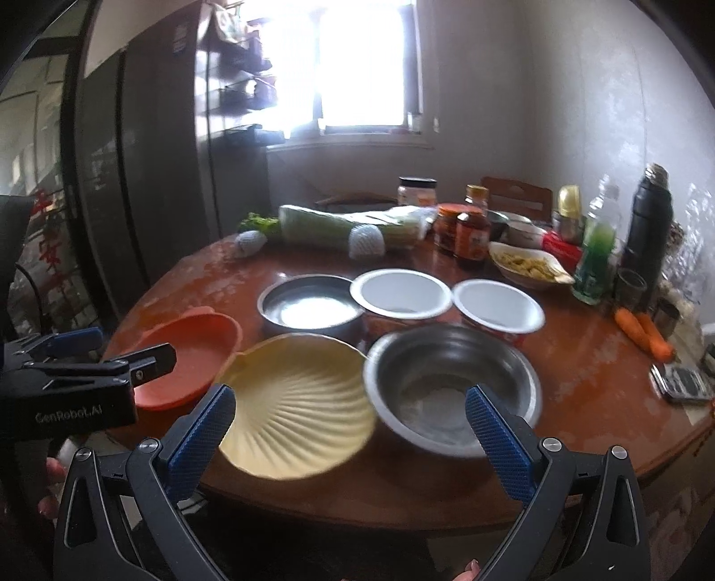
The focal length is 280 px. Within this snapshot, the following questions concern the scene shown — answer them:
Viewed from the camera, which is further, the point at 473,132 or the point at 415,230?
the point at 473,132

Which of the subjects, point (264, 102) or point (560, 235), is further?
point (264, 102)

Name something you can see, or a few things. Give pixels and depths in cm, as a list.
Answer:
- jar (447, 226): 51.6 cm
- sauce bottle (473, 242): 45.0 cm
- shell-shaped plate (297, 402): 22.7 cm

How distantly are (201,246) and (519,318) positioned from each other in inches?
42.42

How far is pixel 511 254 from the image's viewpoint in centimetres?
49.6

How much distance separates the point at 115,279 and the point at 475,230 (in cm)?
170.4

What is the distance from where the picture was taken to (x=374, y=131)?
4.302 feet

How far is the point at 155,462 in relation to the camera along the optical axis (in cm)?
5.5

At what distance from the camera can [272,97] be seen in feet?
3.237

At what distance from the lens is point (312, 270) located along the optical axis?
1.571ft

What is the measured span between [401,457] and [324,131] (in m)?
1.595

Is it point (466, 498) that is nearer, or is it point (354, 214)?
point (466, 498)

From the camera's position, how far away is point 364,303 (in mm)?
278

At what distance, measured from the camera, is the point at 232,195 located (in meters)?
1.056

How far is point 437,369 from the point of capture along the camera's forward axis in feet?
0.837

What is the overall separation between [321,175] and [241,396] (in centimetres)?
143.0

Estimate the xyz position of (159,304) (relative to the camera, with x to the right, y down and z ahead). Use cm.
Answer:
(-32.6, -0.1, 38.4)

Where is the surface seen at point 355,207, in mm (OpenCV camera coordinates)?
(11, -539, 1451)
